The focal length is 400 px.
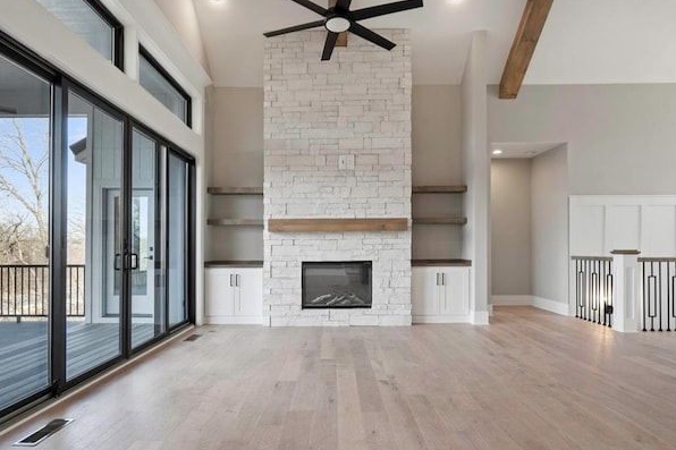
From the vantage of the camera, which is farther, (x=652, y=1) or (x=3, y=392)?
(x=652, y=1)

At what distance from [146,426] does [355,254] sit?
3561 mm

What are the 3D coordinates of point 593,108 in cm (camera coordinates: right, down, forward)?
(411, -188, 642)

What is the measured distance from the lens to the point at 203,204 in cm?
573

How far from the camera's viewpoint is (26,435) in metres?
2.28

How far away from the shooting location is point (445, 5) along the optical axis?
17.7 feet

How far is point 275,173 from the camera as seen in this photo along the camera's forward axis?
5.61 meters

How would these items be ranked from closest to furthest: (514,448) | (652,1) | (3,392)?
(514,448)
(3,392)
(652,1)

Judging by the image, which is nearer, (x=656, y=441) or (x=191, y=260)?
(x=656, y=441)

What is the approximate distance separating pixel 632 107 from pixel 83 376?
318 inches

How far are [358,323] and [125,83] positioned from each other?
3880 mm

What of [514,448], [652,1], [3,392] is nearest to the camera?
[514,448]

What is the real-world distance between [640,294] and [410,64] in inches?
181

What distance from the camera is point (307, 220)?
5.47m

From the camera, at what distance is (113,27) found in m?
3.70

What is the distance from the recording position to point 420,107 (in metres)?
6.41

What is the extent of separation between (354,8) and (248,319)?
4.48 metres

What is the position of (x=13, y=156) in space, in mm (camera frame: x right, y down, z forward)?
(-2009, -420, 2530)

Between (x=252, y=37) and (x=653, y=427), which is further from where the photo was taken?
(x=252, y=37)

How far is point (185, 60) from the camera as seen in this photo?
4961 millimetres

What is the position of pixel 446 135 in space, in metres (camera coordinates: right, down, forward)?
(1.72, -1.42, 6.37)

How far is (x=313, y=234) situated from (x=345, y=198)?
2.15ft

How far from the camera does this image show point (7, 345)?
101 inches
